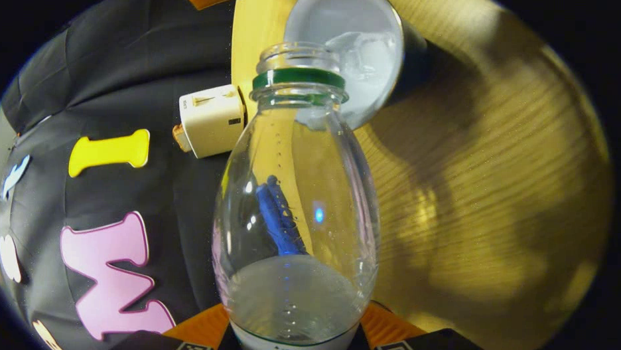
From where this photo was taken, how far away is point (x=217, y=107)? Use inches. 15.8 in
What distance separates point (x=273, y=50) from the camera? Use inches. 2.8 in
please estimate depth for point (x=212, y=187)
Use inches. 18.9 in
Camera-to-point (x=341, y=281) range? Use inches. 2.5 in
